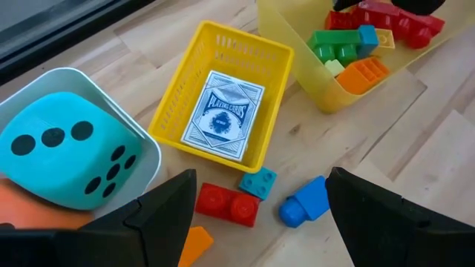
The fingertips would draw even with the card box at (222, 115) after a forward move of 15.2 centimeters.
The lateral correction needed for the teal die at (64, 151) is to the left.
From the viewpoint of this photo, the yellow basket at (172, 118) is 25.8 centimeters away.
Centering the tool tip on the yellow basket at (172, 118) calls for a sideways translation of 8.3 centimeters to the left.
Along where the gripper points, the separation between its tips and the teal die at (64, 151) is 7.4 centimeters.
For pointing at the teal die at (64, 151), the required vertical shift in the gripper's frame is down.
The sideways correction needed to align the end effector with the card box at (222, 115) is 2.9 centimeters to the left.
